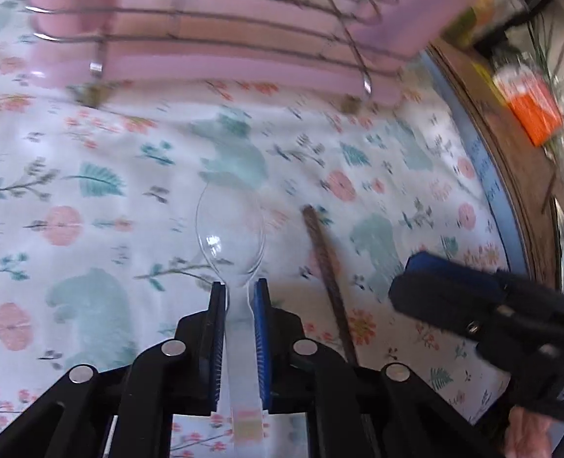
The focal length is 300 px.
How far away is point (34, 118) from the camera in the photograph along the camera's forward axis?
0.392ft

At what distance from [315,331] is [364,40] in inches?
7.22

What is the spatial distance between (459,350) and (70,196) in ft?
0.89

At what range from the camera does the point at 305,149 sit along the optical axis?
18.7 cm

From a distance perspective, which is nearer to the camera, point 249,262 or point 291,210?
point 249,262

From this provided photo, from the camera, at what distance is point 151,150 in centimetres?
14.4

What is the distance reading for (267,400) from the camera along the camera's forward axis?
2.77 inches

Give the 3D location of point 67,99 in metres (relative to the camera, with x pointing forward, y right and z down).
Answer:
(0.130, -0.122, -0.075)

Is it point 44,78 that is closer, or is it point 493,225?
point 44,78

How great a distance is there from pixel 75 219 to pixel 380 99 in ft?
0.70

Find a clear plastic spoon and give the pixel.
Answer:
(231, 232)

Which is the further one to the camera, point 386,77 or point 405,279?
point 386,77

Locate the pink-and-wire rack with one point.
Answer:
(238, 12)

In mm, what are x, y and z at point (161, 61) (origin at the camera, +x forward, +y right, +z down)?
(132, -61, -88)

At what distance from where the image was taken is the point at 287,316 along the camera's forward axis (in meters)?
0.10

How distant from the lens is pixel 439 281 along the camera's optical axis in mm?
107

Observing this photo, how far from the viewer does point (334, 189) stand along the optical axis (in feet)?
0.61

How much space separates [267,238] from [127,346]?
0.09m

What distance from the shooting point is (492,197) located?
0.30 m
